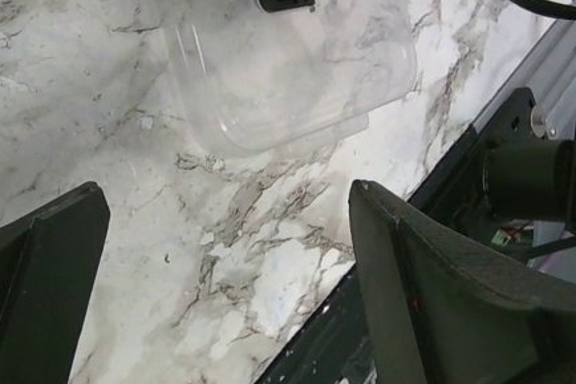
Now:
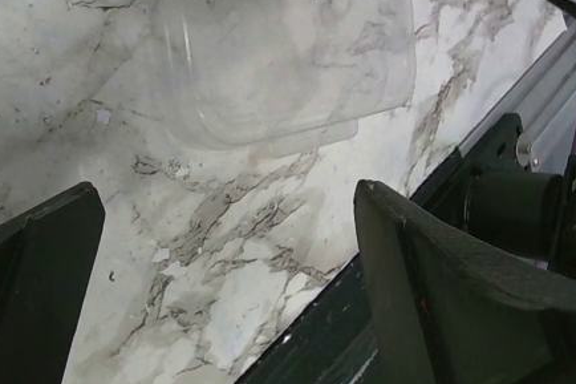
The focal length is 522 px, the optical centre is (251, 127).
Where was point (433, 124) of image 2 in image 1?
[445, 104]
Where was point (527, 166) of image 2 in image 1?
[544, 136]
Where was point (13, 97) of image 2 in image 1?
[73, 113]
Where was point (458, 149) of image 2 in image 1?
[472, 126]
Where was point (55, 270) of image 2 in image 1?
on the gripper
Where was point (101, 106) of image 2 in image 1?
[144, 114]
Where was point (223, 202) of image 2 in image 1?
[256, 189]
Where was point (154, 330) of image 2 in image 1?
[207, 304]
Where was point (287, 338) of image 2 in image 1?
[326, 308]
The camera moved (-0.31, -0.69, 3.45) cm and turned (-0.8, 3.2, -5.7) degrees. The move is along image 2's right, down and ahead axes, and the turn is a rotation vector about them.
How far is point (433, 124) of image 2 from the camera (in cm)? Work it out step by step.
Match in image 1: (445, 104)
Lens distortion: small
Without the rotation = (445, 104) rotated by (0.8, -3.2, 5.7) degrees = (414, 115)
Parallax in x = 414 - 433 = -19 px
Pixels from centre = 414 - 251 = 163 px
Depth = (focal length * move right - pixels from centre * move ahead) / parallax = (522 * (-0.31) - 163 * 3.45) / (-19) = (-161.82 - 562.35) / (-19) = -724.17 / (-19) = 38.1 cm
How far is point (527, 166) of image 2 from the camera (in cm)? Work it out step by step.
Match in image 1: (544, 136)
Lens distortion: small
Without the rotation = (544, 136) rotated by (0.8, -3.2, 5.7) degrees = (505, 155)
Parallax in x = 505 - 527 = -22 px
Pixels from centre = 505 - 251 = 254 px
Depth = (focal length * move right - pixels from centre * move ahead) / parallax = (522 * (-0.31) - 254 * 3.45) / (-22) = (-161.82 - 876.3) / (-22) = -1038.12 / (-22) = 47.2 cm
